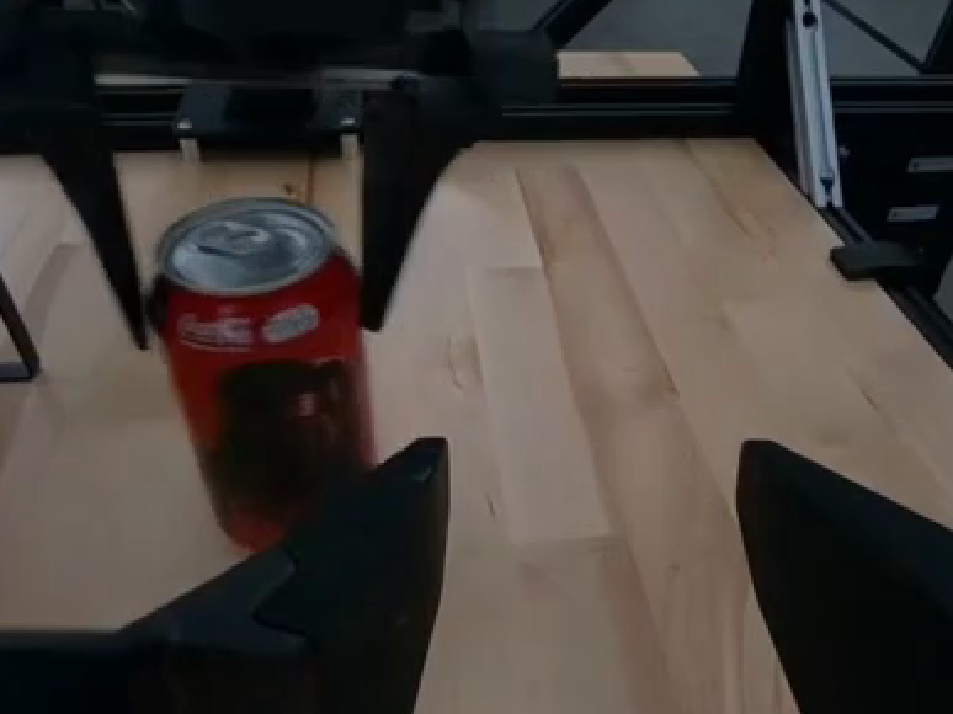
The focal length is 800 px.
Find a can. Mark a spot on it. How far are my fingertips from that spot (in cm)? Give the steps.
Where the fingertips would meet: pixel (601, 482), depth ≈ 11.0 cm
Can: pixel (257, 274), depth ≈ 23.0 cm
Forward = object depth - fingertip depth = 23.0 - 11.0 = 12.0 cm
Right of the fingertips ≈ -8.8 cm
Down from the fingertips ≈ -3.9 cm
Distance = √(forward² + right² + down²) = √(12.0² + (-8.8)² + (-3.9)²) = 15.4 cm
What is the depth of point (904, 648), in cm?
6.8
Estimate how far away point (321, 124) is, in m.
0.548
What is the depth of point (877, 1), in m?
3.520
